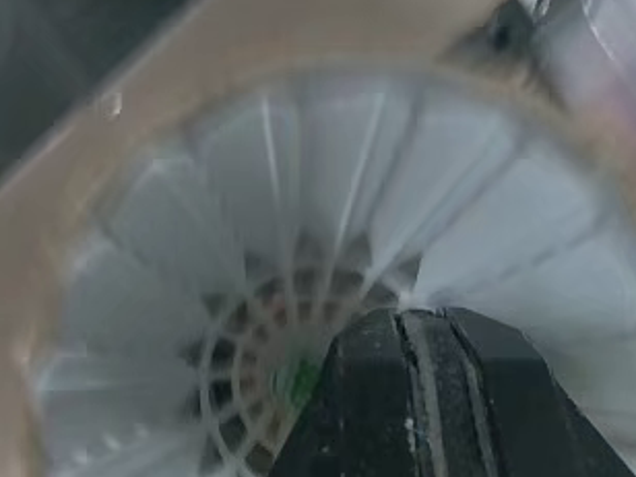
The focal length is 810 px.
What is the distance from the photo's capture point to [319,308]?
0.348 feet

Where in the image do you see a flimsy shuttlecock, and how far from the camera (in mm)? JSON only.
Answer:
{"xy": [166, 360], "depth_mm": 101}

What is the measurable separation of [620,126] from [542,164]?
0.40 inches

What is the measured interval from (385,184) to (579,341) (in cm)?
3.0

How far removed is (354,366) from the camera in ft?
0.244

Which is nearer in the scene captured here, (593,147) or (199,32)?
(593,147)

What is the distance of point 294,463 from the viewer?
67 millimetres

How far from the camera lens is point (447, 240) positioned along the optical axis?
0.102 m

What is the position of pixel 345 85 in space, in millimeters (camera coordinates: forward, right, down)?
(101, 4, -19)

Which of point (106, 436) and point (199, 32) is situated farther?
point (199, 32)

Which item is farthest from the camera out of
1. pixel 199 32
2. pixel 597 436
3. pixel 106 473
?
pixel 199 32

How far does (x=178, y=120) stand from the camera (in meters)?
0.101

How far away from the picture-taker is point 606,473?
6.5 cm

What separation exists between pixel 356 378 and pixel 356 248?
3.5 cm

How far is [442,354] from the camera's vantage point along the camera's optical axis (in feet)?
0.254

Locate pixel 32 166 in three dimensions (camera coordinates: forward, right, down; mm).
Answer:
(221, -76, -19)

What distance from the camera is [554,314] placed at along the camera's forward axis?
95 millimetres

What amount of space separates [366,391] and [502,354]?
0.015m
